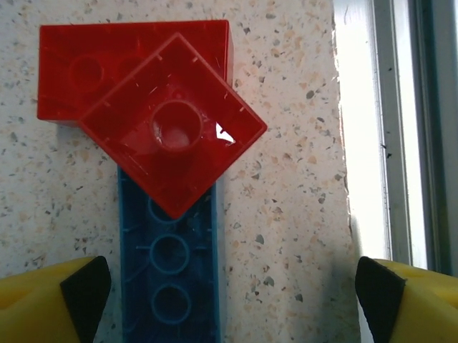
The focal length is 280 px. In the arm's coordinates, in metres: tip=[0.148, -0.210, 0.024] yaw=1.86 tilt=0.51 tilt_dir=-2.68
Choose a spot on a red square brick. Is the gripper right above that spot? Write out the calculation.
Red square brick: pixel (172, 129)
Spot straight below the gripper: (235, 265)
Gap right in the image: about -0.013 m
Gap up in the image: about 0.044 m
Image right, in the arm's axes = (cos(yaw), sin(yaw)) = (cos(1.86), sin(1.86)) = (-0.285, 0.958)
Image up, in the arm's axes = (-sin(yaw), cos(yaw)) = (-0.958, -0.285)
Move = gap right * image right + gap up * image up = -0.013 * (-0.285, 0.958) + 0.044 * (-0.958, -0.285) = (-0.038, -0.025) m
Goal = tip + move = (0.148, -0.210) + (-0.038, -0.025) = (0.110, -0.235) m
Length of the move = sqrt((-0.038)^2 + (-0.025)^2) = 0.045 m
Lined up (within 0.02 m)? 0.045 >= 0.02, so no
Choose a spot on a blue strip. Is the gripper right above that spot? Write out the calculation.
Blue strip: pixel (172, 286)
Spot straight below the gripper: (235, 265)
Gap right in the image: about -0.019 m
Gap up in the image: about -0.003 m
Image right, in the arm's axes = (cos(yaw), sin(yaw)) = (cos(1.86), sin(1.86)) = (-0.285, 0.958)
Image up, in the arm's axes = (-sin(yaw), cos(yaw)) = (-0.958, -0.285)
Move = gap right * image right + gap up * image up = -0.019 * (-0.285, 0.958) + (-0.003) * (-0.958, -0.285) = (0.008, -0.017) m
Goal = tip + move = (0.148, -0.210) + (0.008, -0.017) = (0.156, -0.227) m
Length of the move = sqrt(0.008^2 + (-0.017)^2) = 0.019 m
Lined up (within 0.02 m)? 0.019 < 0.02, so yes
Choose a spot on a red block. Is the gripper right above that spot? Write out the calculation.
Red block: pixel (71, 71)
Spot straight below the gripper: (235, 265)
Gap right in the image: about -0.054 m
Gap up in the image: about 0.067 m
Image right, in the arm's axes = (cos(yaw), sin(yaw)) = (cos(1.86), sin(1.86)) = (-0.285, 0.958)
Image up, in the arm's axes = (-sin(yaw), cos(yaw)) = (-0.958, -0.285)
Move = gap right * image right + gap up * image up = -0.054 * (-0.285, 0.958) + 0.067 * (-0.958, -0.285) = (-0.049, -0.071) m
Goal = tip + move = (0.148, -0.210) + (-0.049, -0.071) = (0.099, -0.281) m
Length of the move = sqrt((-0.049)^2 + (-0.071)^2) = 0.086 m
Lined up (within 0.02 m)? 0.086 >= 0.02, so no
